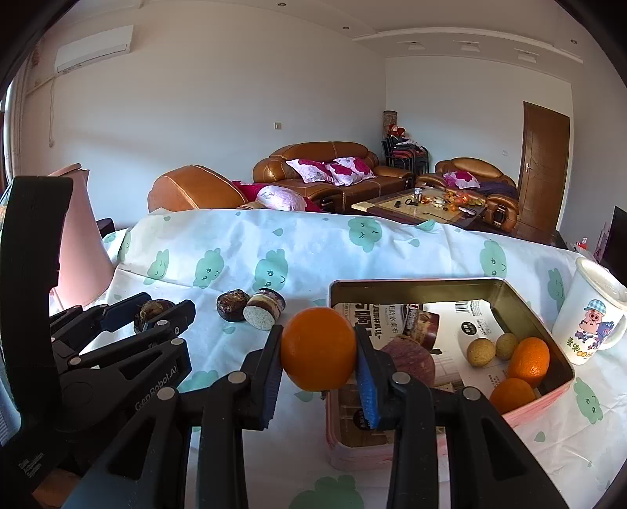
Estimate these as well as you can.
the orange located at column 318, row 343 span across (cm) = 3.2
